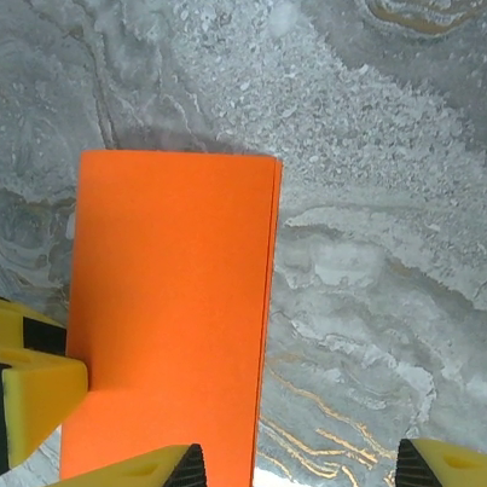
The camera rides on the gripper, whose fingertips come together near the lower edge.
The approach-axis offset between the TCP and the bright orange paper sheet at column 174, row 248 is 9.9 cm.
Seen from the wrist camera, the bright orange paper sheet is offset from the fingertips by 4.6 cm left.
